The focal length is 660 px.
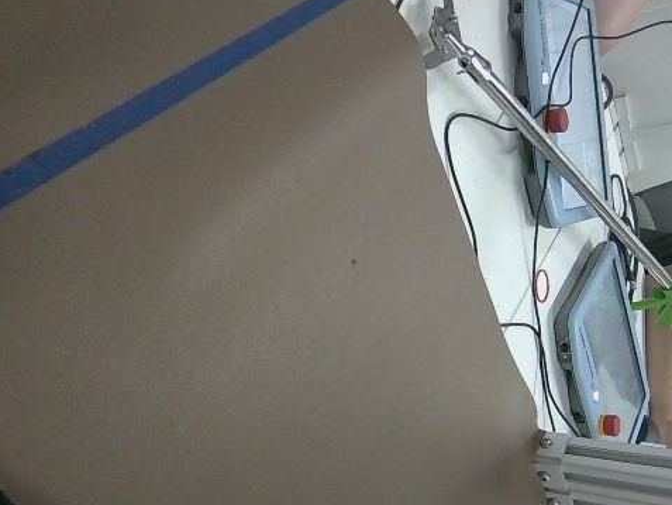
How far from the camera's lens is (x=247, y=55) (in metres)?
0.299

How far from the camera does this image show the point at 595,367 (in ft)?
2.874

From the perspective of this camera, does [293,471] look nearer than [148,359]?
No

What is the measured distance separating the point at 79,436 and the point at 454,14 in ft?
1.702

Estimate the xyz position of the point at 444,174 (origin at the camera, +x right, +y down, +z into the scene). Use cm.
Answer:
(7.1, -5.1, 42.8)

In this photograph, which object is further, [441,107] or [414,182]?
[441,107]

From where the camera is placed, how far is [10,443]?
0.210 m

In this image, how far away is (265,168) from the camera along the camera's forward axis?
0.996 ft

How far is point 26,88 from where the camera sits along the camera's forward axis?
222 millimetres

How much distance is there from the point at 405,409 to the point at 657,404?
0.987 metres

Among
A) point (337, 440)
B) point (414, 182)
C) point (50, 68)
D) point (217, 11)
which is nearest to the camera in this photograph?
point (50, 68)

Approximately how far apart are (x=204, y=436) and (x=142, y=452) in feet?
0.097

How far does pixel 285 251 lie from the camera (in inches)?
12.23

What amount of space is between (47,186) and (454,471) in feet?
1.017

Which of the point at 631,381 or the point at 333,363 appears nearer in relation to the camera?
the point at 333,363

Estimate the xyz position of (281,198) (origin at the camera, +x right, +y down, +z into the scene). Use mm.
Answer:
(-26, -25, 311)

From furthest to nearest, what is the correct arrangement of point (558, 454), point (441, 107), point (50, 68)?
point (441, 107) → point (558, 454) → point (50, 68)

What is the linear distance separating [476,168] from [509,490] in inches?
13.41

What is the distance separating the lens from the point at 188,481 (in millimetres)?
261

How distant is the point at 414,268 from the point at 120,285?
19.9 centimetres

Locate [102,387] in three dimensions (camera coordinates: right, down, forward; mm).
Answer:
(-84, 48, 236)

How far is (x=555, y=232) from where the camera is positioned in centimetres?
85.7

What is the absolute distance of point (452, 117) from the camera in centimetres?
65.5
